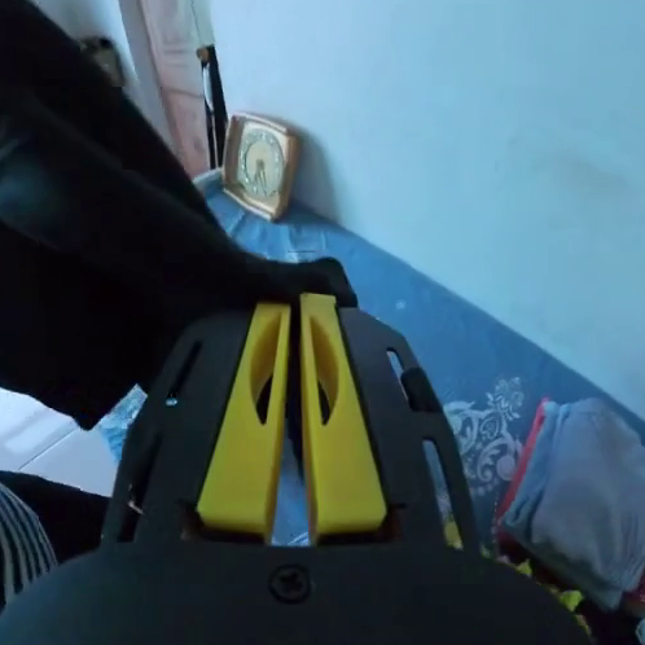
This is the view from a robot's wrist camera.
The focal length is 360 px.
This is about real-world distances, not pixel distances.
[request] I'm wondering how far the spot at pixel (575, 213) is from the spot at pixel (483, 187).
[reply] About 21.1cm
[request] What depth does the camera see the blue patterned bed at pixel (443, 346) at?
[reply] About 85.2cm
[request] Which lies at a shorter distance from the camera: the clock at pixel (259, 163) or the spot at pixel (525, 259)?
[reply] The spot at pixel (525, 259)
